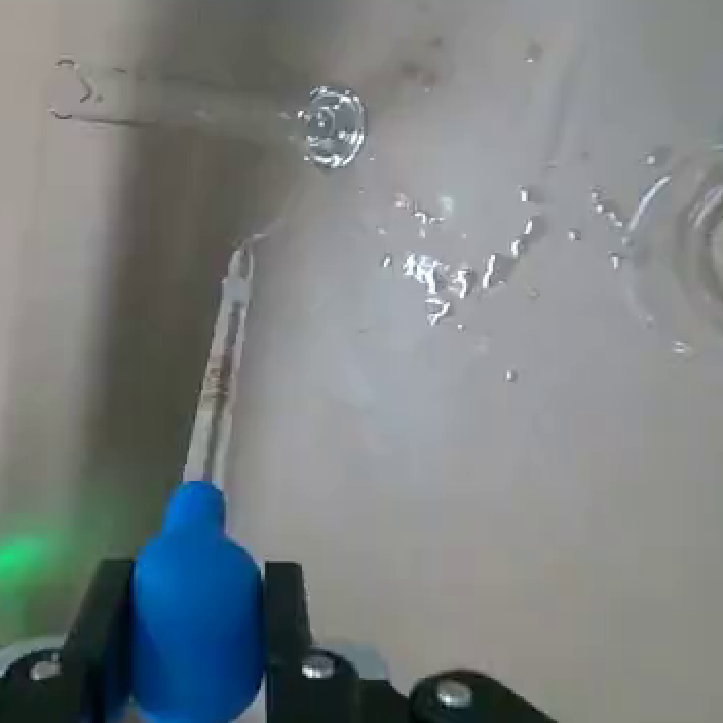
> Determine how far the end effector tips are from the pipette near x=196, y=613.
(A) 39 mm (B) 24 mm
(B) 24 mm
